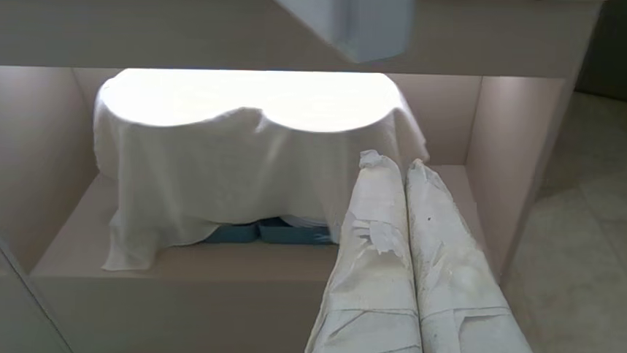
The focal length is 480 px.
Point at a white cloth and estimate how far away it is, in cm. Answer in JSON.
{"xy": [228, 147], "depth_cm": 76.8}
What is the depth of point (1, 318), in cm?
89.7
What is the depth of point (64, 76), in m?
0.910
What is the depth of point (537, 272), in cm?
138.3
